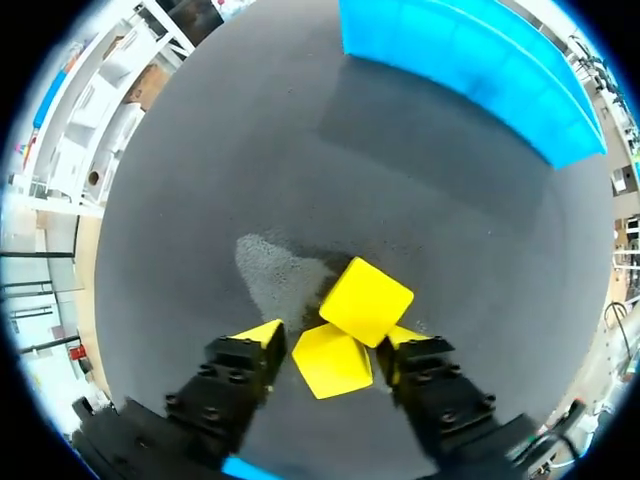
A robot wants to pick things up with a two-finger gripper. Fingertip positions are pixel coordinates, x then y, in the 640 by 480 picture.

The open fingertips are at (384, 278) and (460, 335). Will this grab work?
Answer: No

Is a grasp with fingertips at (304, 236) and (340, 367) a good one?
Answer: No

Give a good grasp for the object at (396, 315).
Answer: [[302, 377], [389, 256]]

